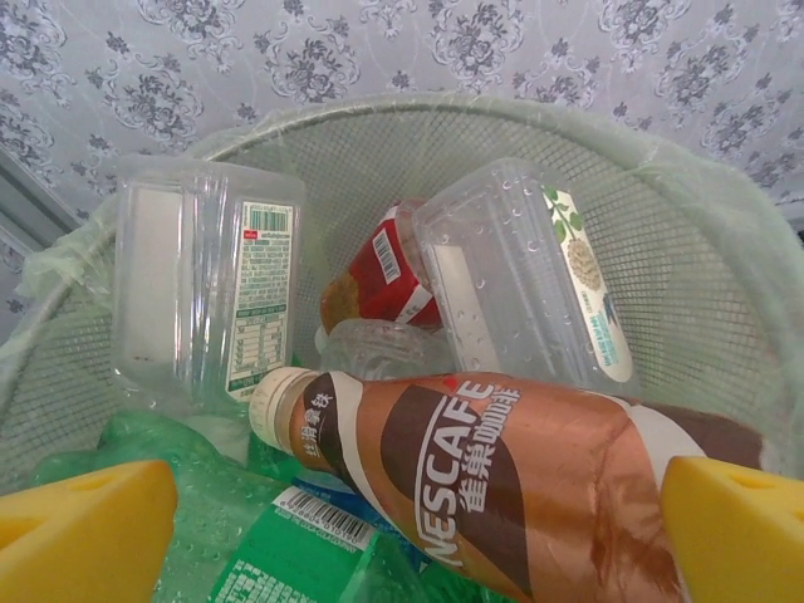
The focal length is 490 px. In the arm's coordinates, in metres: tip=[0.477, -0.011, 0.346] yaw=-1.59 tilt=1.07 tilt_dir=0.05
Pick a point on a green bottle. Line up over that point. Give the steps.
Green bottle: pixel (289, 553)
Going straight down, the gripper lands at: (435, 526)
Error right in the picture ~ -0.041 m
Error up in the picture ~ -0.004 m
Picture right, in the arm's axes = (cos(yaw), sin(yaw)) = (cos(-1.59), sin(-1.59)) = (-0.019, -1.000)
Picture up, in the arm's axes = (-sin(yaw), cos(yaw)) = (1.000, -0.019)
Move = error right * picture right + error up * picture up = -0.041 * (-0.019, -1.000) + (-0.004) * (1.000, -0.019) = (-0.003, 0.041) m
New position = tip + move = (0.477, -0.011) + (-0.003, 0.041) = (0.474, 0.030) m
Distance to move = sqrt((-0.003)**2 + 0.041**2) = 0.041 m
Lined up before moving (within 0.02 m)? 0.041 >= 0.02, so no
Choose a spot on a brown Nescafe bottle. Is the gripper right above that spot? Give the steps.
Brown Nescafe bottle: pixel (503, 485)
Going straight down, the gripper lands at: (435, 526)
Error right in the picture ~ 0.018 m
Error up in the picture ~ 0.006 m
Picture right, in the arm's axes = (cos(yaw), sin(yaw)) = (cos(-1.59), sin(-1.59)) = (-0.019, -1.000)
Picture up, in the arm's axes = (-sin(yaw), cos(yaw)) = (1.000, -0.019)
Move = error right * picture right + error up * picture up = 0.018 * (-0.019, -1.000) + 0.006 * (1.000, -0.019) = (0.006, -0.018) m
New position = tip + move = (0.477, -0.011) + (0.006, -0.018) = (0.483, -0.029) m
Distance to move = sqrt(0.006**2 + (-0.018)**2) = 0.019 m
Lined up (within 0.02 m)? 0.019 < 0.02, so yes
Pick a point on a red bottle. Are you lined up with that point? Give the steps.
Red bottle: pixel (383, 271)
Going straight down, the gripper lands at: (435, 526)
Error right in the picture ~ -0.025 m
Error up in the picture ~ 0.122 m
Picture right, in the arm's axes = (cos(yaw), sin(yaw)) = (cos(-1.59), sin(-1.59)) = (-0.019, -1.000)
Picture up, in the arm's axes = (-sin(yaw), cos(yaw)) = (1.000, -0.019)
Move = error right * picture right + error up * picture up = -0.025 * (-0.019, -1.000) + 0.122 * (1.000, -0.019) = (0.122, 0.023) m
New position = tip + move = (0.477, -0.011) + (0.122, 0.023) = (0.599, 0.012) m
Distance to move = sqrt(0.122**2 + 0.023**2) = 0.124 m
Lined up (within 0.02 m)? 0.124 >= 0.02, so no
